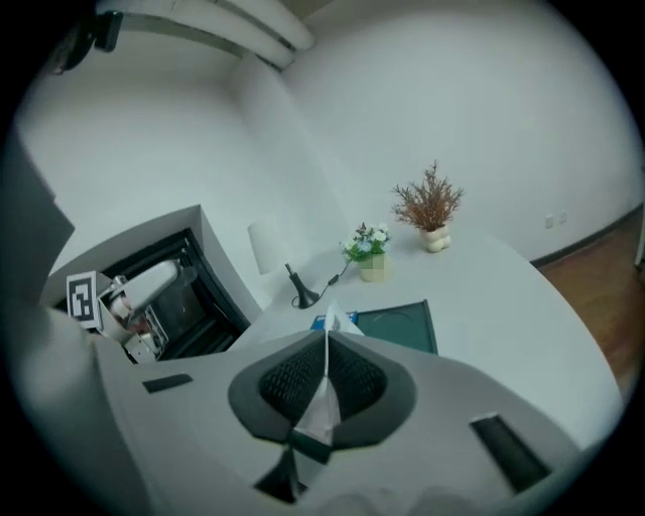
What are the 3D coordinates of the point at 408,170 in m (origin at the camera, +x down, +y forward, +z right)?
(-0.544, 0.828, 0.544)

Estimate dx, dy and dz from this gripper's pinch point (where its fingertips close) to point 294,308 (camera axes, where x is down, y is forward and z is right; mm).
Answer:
(168, 487, -114)

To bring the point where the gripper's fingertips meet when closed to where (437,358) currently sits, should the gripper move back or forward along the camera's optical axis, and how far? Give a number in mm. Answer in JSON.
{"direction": "back", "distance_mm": 52}

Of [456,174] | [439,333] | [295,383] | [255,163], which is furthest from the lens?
[255,163]

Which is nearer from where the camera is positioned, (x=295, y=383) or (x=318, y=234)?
(x=295, y=383)

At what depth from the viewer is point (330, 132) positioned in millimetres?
894

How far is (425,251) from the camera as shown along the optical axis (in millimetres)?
503

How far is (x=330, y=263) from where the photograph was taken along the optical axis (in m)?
0.886

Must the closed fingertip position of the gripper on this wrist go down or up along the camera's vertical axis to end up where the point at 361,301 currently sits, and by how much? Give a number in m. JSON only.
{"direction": "down", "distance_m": 0.091}

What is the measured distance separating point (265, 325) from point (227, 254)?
1.193 ft

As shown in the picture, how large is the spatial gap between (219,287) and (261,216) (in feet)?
1.658

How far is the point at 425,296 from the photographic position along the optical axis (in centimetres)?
32.9

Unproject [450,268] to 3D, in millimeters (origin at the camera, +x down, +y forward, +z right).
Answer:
(39, 358, 362)

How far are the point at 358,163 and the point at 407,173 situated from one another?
1.101 feet

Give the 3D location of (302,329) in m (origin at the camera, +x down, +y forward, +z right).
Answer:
(0.236, 0.450, -0.068)

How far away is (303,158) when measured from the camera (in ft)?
2.882

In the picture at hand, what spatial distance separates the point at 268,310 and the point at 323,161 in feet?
3.083

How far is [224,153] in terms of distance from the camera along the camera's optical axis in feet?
2.353

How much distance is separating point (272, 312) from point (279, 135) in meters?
1.114

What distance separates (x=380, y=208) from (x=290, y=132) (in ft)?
2.616

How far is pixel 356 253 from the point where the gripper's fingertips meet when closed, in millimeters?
414

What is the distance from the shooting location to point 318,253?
1160 mm

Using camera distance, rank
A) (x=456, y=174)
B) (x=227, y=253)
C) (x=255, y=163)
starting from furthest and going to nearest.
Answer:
(x=255, y=163) → (x=456, y=174) → (x=227, y=253)

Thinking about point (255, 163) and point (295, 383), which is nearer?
point (295, 383)

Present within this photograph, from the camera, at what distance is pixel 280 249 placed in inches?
18.21

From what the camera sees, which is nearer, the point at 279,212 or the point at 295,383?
the point at 295,383

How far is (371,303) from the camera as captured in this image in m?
0.411
